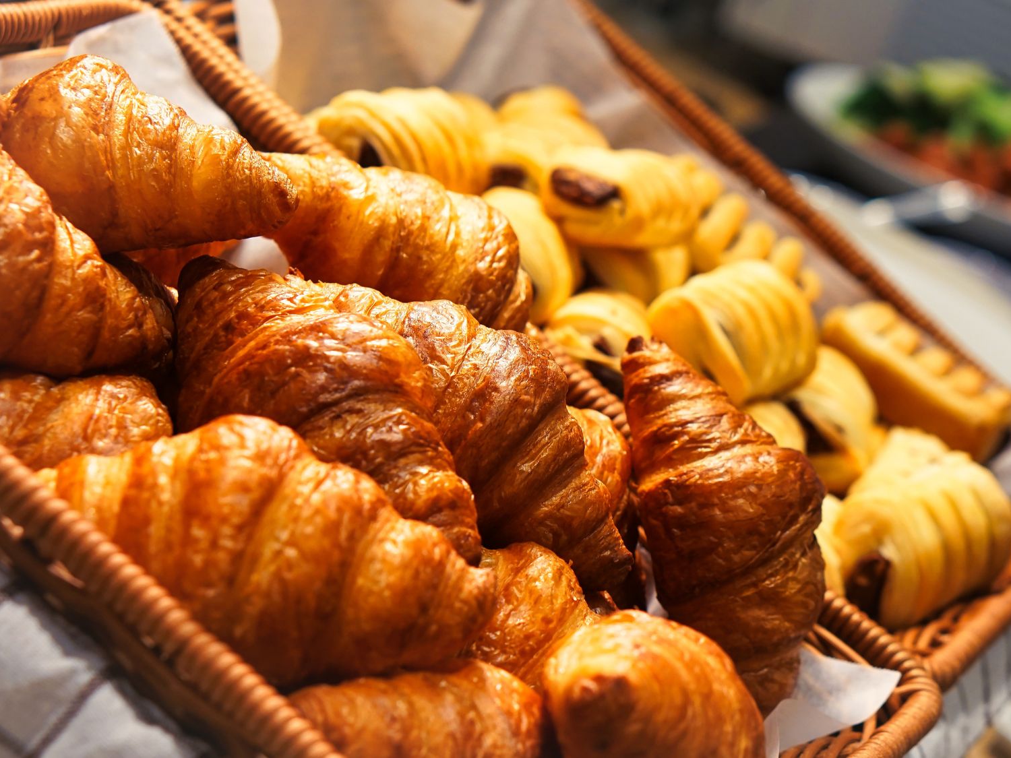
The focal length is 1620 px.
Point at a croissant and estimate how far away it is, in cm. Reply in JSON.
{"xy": [282, 549], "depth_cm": 38.8}
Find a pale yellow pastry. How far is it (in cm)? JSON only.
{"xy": [920, 379], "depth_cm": 64.4}
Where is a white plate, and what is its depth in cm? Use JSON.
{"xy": [998, 212], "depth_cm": 100.8}
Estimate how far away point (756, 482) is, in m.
0.465
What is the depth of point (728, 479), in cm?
46.5
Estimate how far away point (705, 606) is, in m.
0.466
